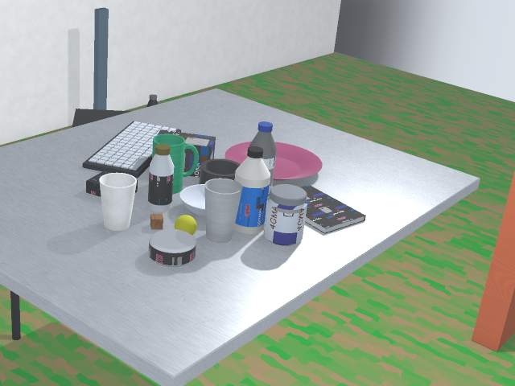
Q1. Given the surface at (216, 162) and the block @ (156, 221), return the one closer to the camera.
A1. The block @ (156, 221)

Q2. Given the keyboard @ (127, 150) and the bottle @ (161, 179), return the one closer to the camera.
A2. The bottle

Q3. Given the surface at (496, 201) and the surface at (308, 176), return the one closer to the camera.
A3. The surface at (308, 176)

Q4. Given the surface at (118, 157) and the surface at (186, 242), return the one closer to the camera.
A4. The surface at (186, 242)

